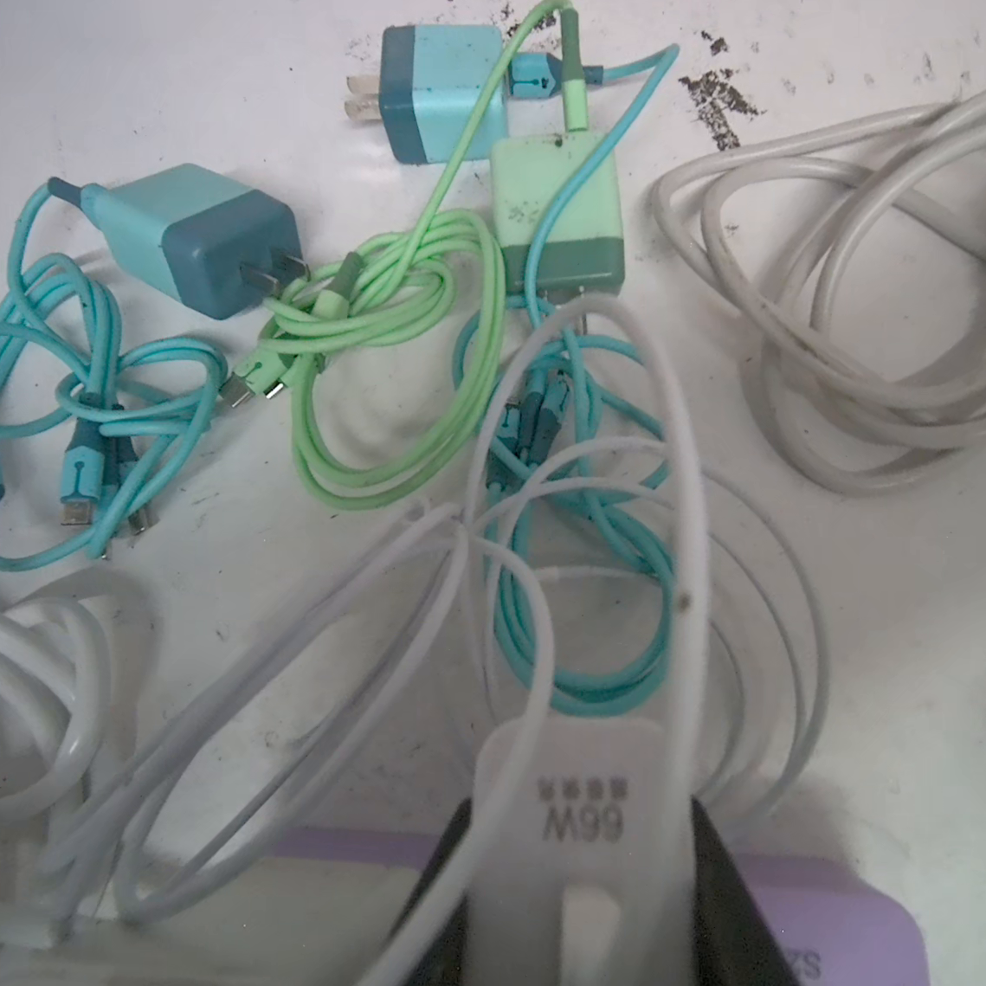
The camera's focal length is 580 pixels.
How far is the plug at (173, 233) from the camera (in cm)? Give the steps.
True size ~ 4.2 cm
Endpoints: (147, 283), (206, 170)
Apparent size = sqrt((206 - 147)**2 + (283 - 170)**2) = 127 px
Distance = focal length * true size / apparent size = 580 * 4.2 / 127 = 19.2 cm
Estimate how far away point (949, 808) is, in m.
0.16
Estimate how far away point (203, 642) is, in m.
0.17
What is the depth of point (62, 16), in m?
0.26
